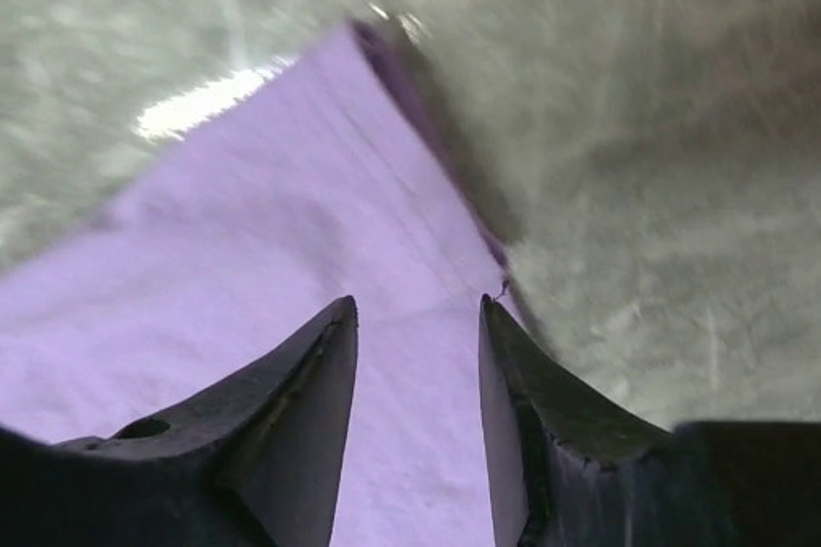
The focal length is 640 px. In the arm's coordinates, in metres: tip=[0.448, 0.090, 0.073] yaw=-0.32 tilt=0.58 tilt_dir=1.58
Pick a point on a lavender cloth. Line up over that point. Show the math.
Lavender cloth: at (307, 198)
Going straight down, the gripper lands at: (460, 237)
Gap right in the picture: about -0.048 m
Gap up in the picture: about 0.011 m
Picture right, in the arm's axes = (cos(yaw), sin(yaw)) = (cos(-0.32), sin(-0.32)) = (0.949, -0.315)
Picture up, in the arm's axes = (-sin(yaw), cos(yaw)) = (0.315, 0.949)
Move = gap right * picture right + gap up * picture up = -0.048 * (0.949, -0.315) + 0.011 * (0.315, 0.949) = (-0.042, 0.026) m
Target = tip + move = (0.448, 0.090) + (-0.042, 0.026) = (0.406, 0.116) m
Length of the move = sqrt((-0.042)^2 + 0.026^2) = 0.049 m
Lined up to begin with (within 0.02 m)? 0.049 >= 0.02, so no
